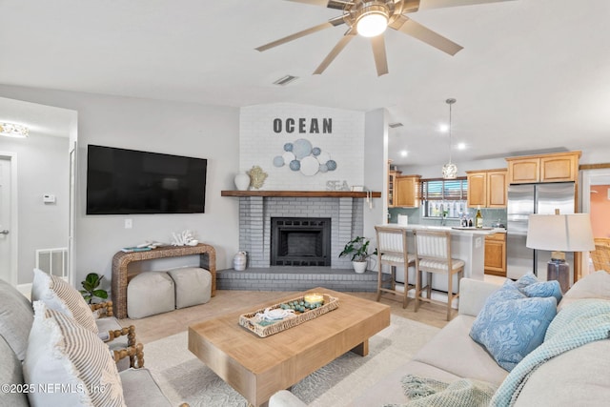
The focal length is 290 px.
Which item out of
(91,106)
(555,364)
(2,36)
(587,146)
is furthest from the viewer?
(587,146)

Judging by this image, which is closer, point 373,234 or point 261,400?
point 261,400

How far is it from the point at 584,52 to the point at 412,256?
8.21 ft

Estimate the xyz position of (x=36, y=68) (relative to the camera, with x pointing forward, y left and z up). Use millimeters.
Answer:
(2604, 2389, 1205)

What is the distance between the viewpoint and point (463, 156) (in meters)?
6.14

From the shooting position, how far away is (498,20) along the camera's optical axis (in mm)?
2137

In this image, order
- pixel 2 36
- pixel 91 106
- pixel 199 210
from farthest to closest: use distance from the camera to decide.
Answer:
pixel 199 210 > pixel 91 106 > pixel 2 36

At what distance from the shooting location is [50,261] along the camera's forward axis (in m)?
4.18

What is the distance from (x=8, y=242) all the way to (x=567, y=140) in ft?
27.5

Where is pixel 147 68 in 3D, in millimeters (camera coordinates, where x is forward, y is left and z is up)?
(2848, 1536, 1318)

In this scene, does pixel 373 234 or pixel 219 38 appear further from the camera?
pixel 373 234

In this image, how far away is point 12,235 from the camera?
391 cm

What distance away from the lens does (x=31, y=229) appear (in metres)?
4.04

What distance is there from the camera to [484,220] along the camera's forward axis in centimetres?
628

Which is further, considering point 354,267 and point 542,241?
point 354,267

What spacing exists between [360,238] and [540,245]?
2360 millimetres

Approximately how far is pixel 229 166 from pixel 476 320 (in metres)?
3.70

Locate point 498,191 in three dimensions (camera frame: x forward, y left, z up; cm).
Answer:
(570, -376, 24)

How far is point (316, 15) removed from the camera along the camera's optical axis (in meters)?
2.19

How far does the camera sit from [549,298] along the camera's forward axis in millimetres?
1479

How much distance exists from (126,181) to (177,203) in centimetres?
66

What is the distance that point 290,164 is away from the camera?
4520mm

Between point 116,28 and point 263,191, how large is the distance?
2586 mm
